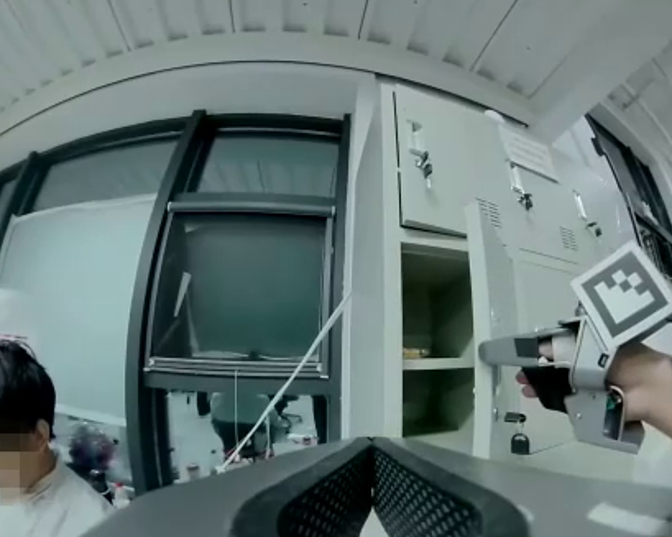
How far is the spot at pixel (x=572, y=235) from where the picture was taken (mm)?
511 mm
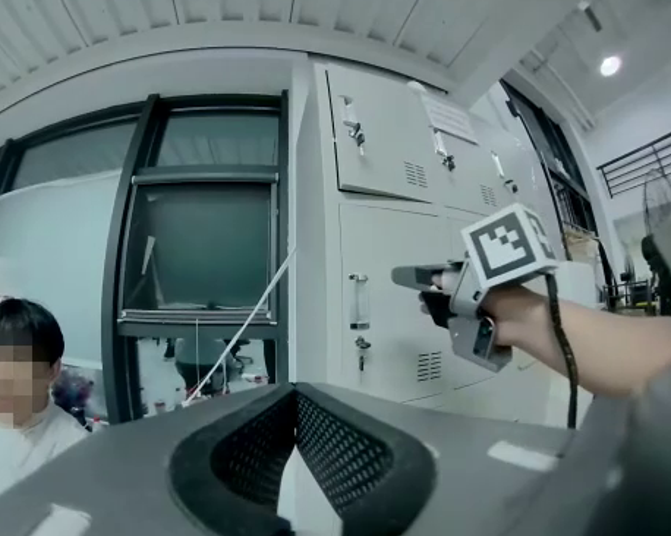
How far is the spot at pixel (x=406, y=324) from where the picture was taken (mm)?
451 mm
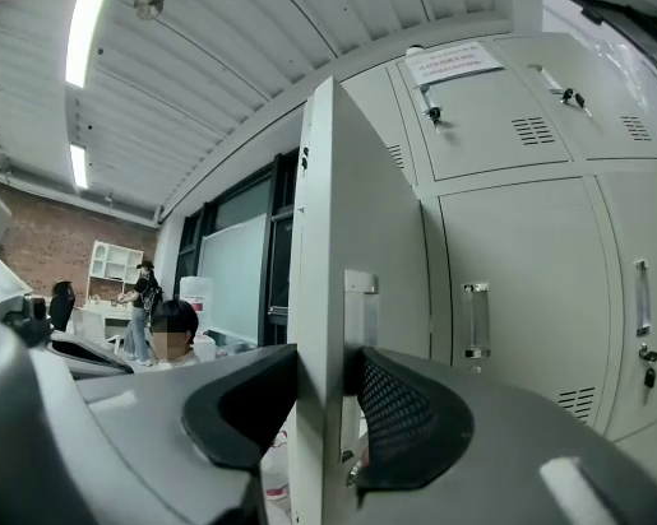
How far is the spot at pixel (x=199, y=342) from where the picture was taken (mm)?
1230 mm
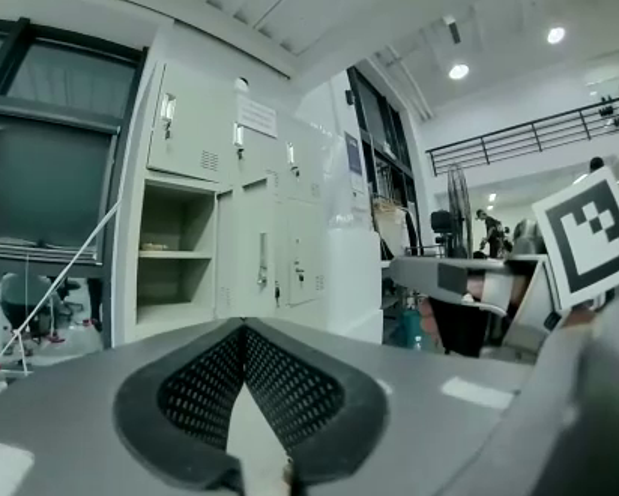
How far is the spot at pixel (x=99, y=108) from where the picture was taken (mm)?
858 mm
